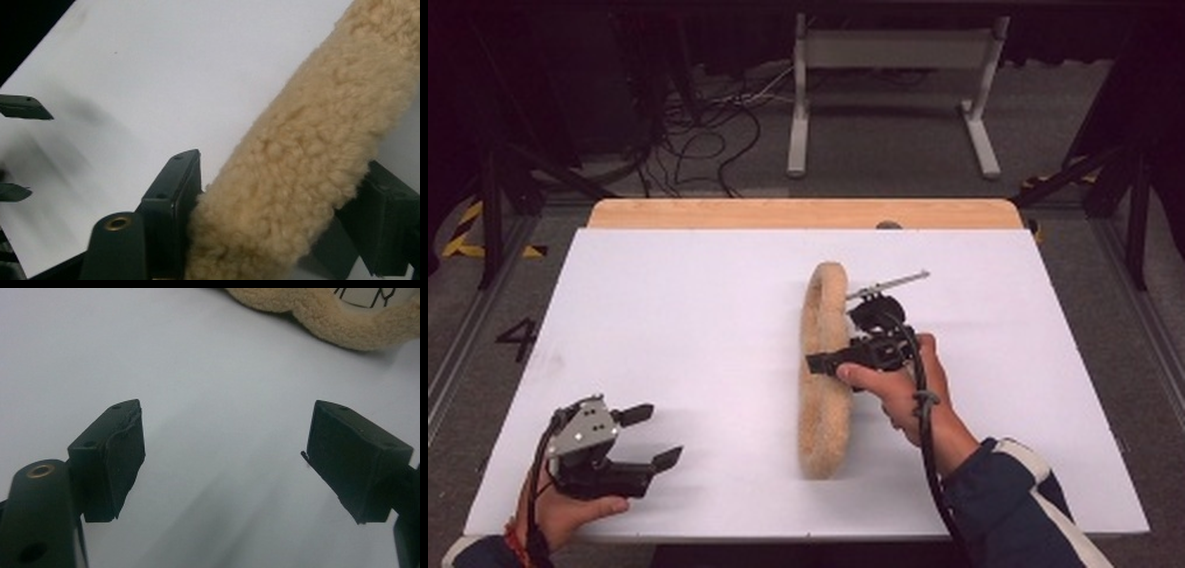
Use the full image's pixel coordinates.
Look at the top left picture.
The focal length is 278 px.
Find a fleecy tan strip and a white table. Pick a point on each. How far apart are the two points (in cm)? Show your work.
Fleecy tan strip: at (331, 120), depth ≈ 9.7 cm
White table: at (167, 70), depth ≈ 26.9 cm
Difference in the image plane ≈ 12.6 cm
Depth difference = 26.9 - 9.7 = 17.2 cm
Straight-line distance = √(difference in the image plane² + depth difference²) = √(12.6² + 17.2²) = 21.3 cm
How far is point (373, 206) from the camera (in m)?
0.076
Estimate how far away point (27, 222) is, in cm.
26.8
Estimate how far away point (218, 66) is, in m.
0.248
